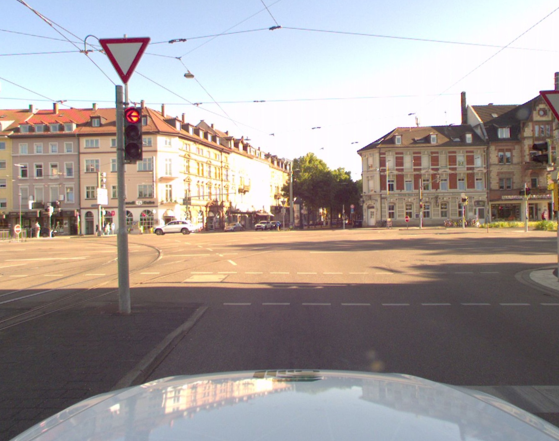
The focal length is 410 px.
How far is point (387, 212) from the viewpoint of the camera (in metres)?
57.3

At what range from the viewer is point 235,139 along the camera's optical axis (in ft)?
259

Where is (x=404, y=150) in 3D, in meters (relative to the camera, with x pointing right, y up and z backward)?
(17.78, 9.85, -57.33)

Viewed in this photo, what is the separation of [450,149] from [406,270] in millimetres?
51741

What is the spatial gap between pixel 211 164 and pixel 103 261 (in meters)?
56.5

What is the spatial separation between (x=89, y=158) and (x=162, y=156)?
1050 cm

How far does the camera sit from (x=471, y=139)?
57964mm

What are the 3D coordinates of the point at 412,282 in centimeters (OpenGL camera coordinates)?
(299, -138, -914)

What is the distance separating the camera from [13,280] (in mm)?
10270

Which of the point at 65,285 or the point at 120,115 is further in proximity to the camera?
the point at 65,285

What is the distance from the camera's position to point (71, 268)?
12.7 meters

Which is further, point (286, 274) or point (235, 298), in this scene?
point (286, 274)

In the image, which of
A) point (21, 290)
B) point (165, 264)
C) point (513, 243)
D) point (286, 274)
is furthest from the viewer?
point (513, 243)

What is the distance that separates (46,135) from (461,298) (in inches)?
2502

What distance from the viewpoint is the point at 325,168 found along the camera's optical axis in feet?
228

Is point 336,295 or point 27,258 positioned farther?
point 27,258

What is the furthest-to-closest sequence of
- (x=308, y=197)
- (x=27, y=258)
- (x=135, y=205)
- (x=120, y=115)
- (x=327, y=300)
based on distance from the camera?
(x=308, y=197) > (x=135, y=205) > (x=27, y=258) > (x=327, y=300) > (x=120, y=115)

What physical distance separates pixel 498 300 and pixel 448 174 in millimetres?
54343

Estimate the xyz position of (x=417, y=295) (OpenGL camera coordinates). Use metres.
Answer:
(2.62, -1.39, -7.69)

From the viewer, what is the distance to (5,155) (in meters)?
58.5

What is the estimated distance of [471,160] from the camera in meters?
57.1

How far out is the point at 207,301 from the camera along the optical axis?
7186mm

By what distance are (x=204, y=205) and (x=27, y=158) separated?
1027 inches
